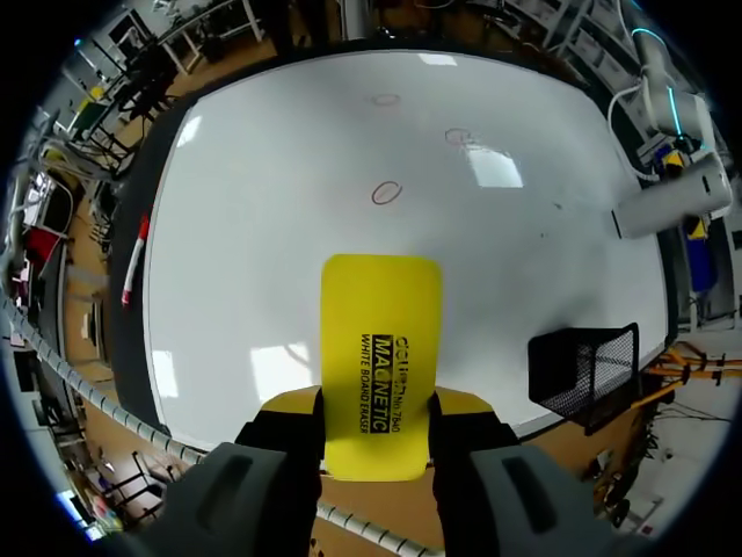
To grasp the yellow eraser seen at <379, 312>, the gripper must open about 4.3 centimeters.
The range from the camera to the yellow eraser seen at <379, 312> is 8.9 centimeters.
